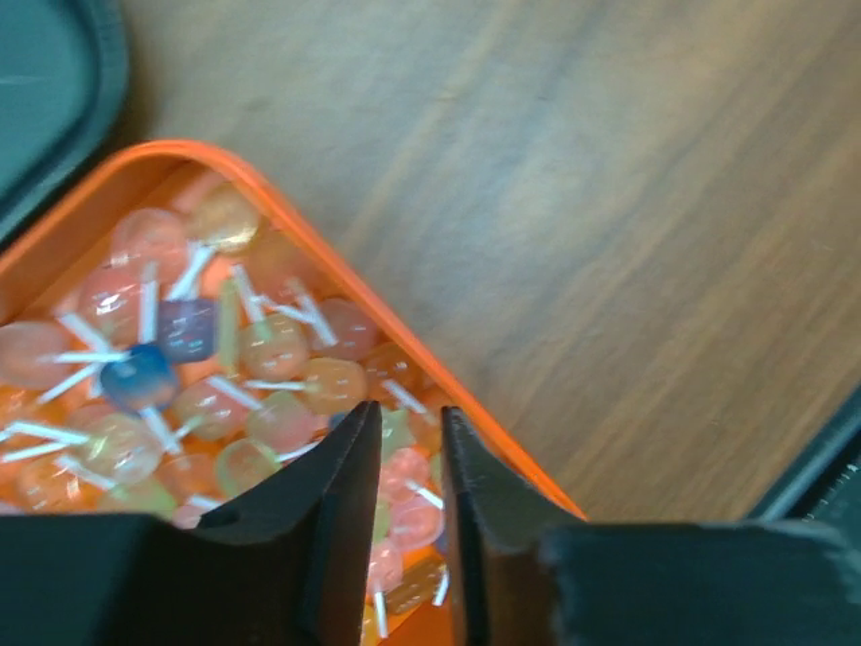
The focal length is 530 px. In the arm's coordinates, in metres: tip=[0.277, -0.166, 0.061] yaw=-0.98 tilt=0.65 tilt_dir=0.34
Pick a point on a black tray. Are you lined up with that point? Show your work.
Black tray: at (63, 61)
Spot straight below the gripper: (392, 370)
Gap right in the picture ≈ -0.094 m
Gap up in the picture ≈ 0.097 m
Picture right, in the arm's axes = (cos(yaw), sin(yaw)) = (cos(-0.98), sin(-0.98)) = (0.557, -0.830)
Picture up, in the arm's axes = (-sin(yaw), cos(yaw)) = (0.830, 0.557)
Move = gap right · picture right + gap up · picture up = -0.094 · (0.557, -0.830) + 0.097 · (0.830, 0.557) = (0.028, 0.132) m
Goal = tip + move = (0.277, -0.166) + (0.028, 0.132) = (0.305, -0.034) m
Distance to move = √(0.028² + 0.132²) = 0.135 m
Lined up (within 0.02 m)? 0.135 ≥ 0.02, so no
